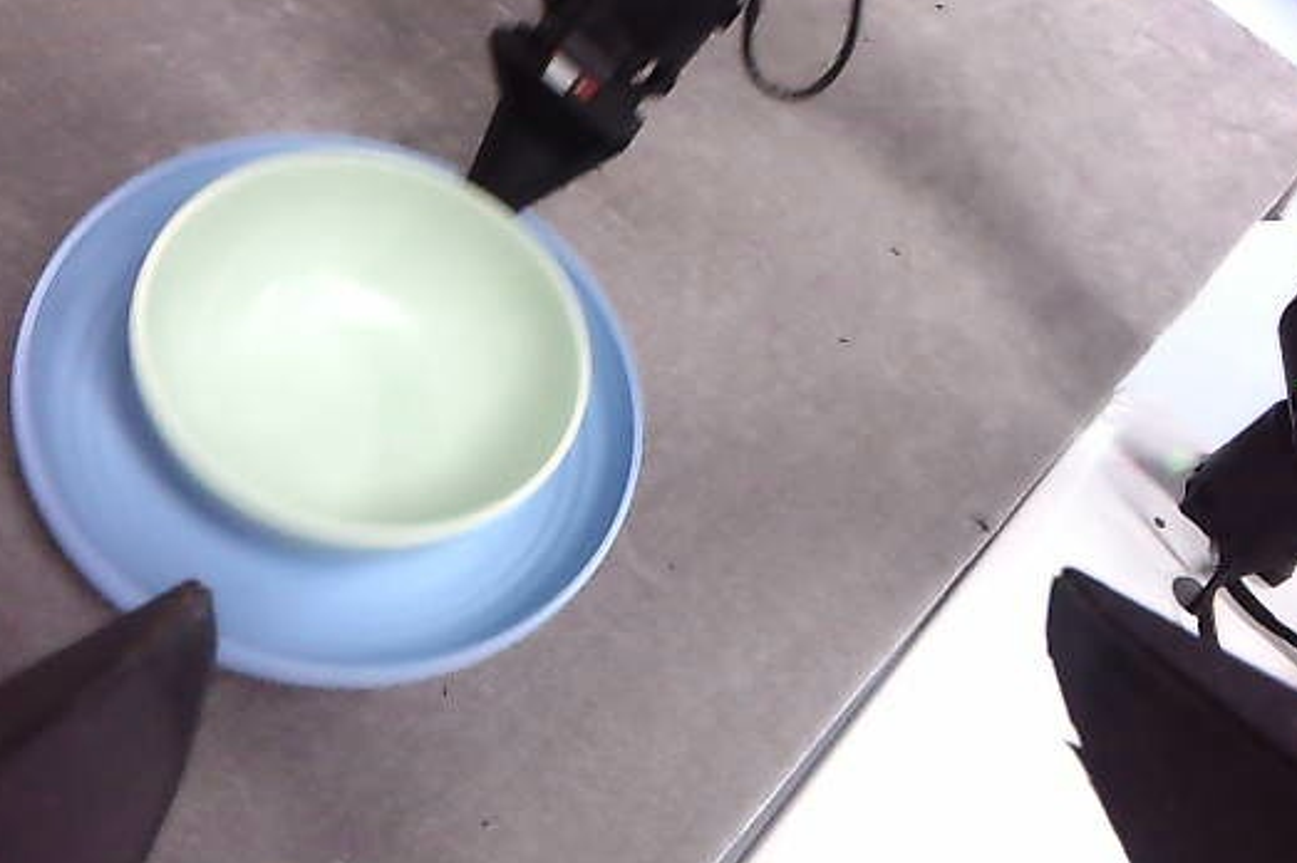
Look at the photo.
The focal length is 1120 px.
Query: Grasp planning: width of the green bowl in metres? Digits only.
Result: 0.150
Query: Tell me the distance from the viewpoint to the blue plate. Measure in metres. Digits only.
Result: 0.359
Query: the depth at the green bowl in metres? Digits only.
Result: 0.414
